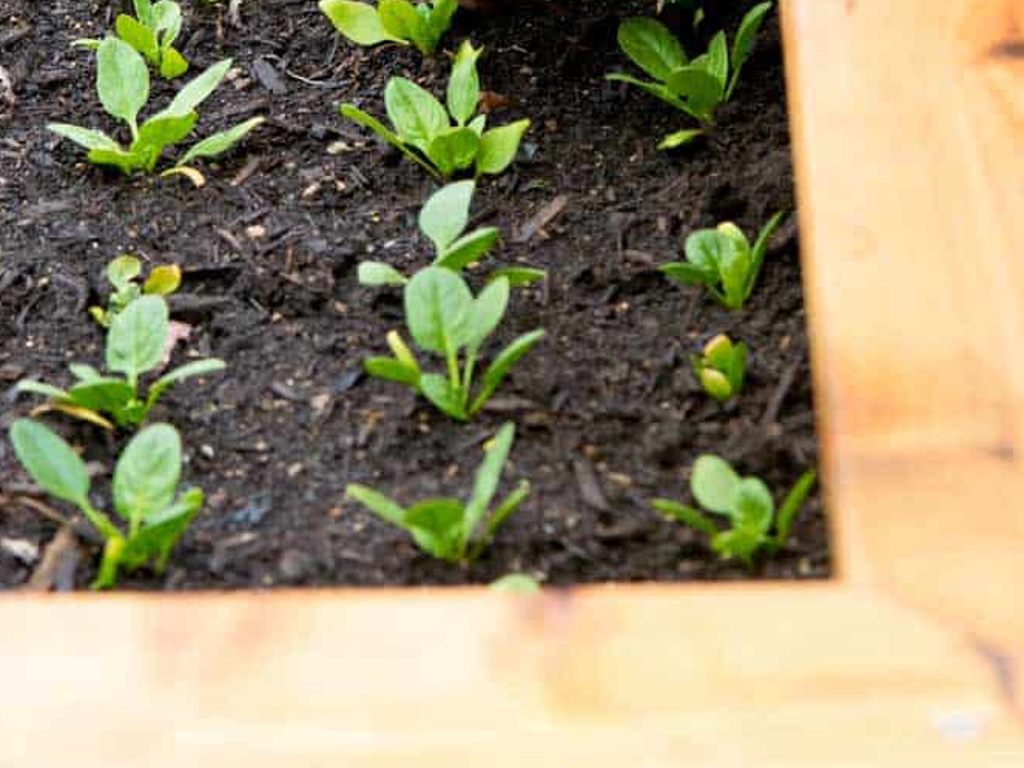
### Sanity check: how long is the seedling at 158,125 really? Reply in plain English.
Best guess, 0.09 metres.

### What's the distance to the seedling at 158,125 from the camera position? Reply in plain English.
Around 1.21 metres.

